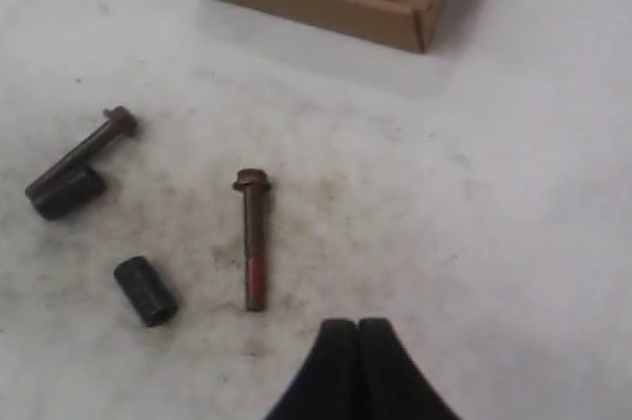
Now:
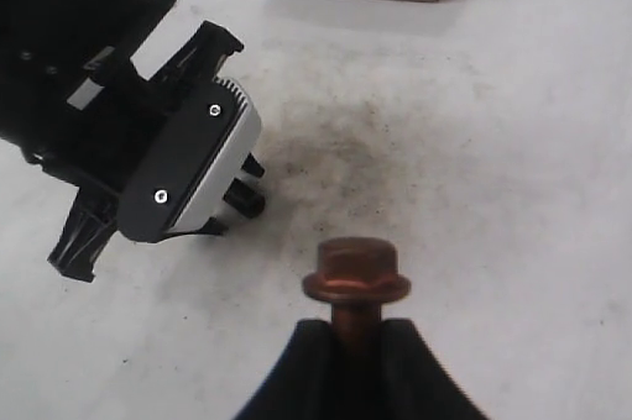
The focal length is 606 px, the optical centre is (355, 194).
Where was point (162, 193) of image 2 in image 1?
moved
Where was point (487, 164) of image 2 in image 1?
[474, 294]
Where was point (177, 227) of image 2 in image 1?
moved
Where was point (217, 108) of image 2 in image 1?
moved
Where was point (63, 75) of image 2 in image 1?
moved
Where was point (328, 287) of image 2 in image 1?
moved
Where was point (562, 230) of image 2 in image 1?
[562, 402]
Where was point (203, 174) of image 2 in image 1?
moved
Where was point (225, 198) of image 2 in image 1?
[126, 297]
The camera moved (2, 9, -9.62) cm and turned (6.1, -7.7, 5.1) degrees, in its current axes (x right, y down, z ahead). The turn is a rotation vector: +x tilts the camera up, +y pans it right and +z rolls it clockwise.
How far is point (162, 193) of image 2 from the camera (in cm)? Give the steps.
Same point in image 1: it moved, so can't triangulate
Estimated depth ~ 26.6 cm
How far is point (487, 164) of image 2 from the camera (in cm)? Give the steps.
Same point in image 1: (474, 294)
Lens distortion: small
With the camera's turn undone = (474, 294) rotated by (-6.1, 7.7, -5.1) degrees = (577, 351)
Parallax in y = 351 - 164 = 187 px
Pixels from centre = 351 - 194 = 157 px
Depth = (focal length * move down - pixels from centre * move ahead) / parallax = (606 * 9 - 157 * (-9.62)) / 187 = (5454 - (-1510.34)) / 187 = 6964.34 / 187 = 37.2 cm
